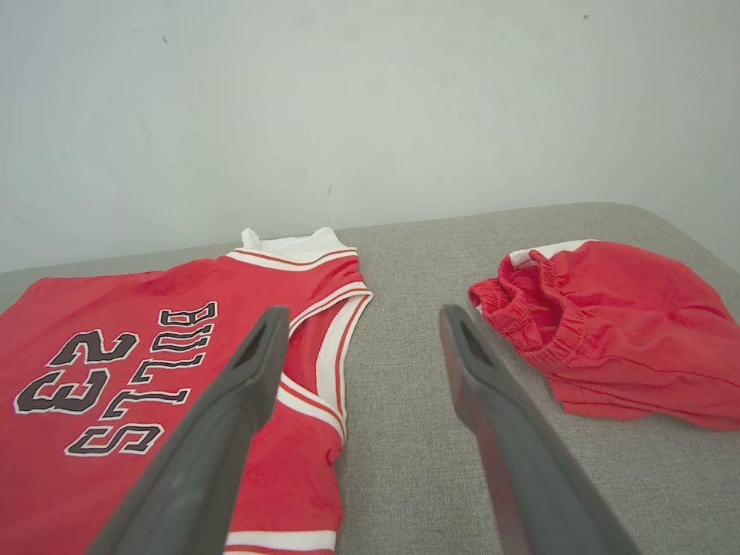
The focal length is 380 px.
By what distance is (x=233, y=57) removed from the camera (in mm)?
525

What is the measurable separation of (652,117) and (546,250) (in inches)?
16.62

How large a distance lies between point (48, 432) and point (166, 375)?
0.089 m

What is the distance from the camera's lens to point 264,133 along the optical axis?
1.924ft

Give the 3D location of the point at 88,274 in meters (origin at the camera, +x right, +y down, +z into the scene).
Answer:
(-0.374, -0.004, 0.501)

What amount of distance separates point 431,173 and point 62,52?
566mm

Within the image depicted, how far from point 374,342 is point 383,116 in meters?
0.393

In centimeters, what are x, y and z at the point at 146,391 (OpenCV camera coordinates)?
(-17.1, 8.8, 29.0)

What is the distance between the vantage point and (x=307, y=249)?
0.455m

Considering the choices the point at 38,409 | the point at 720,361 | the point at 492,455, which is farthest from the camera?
the point at 38,409

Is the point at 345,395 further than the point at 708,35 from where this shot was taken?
No

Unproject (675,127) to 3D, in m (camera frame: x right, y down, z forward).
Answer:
(0.478, -0.235, 0.567)

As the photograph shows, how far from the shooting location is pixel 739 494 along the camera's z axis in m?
0.197

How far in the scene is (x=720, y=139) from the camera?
1.890ft

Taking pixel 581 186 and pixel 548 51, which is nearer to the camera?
pixel 548 51

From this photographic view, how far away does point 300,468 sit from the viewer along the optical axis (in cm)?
22.0

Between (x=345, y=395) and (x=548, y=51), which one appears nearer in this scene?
(x=345, y=395)

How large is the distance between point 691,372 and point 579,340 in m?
0.064

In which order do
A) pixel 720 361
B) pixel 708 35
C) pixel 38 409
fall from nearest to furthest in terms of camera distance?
pixel 720 361 → pixel 38 409 → pixel 708 35

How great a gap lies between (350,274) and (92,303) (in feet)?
0.906

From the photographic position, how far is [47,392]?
30.5cm

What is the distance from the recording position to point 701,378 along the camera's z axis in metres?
0.216

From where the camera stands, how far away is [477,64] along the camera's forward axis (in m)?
0.526
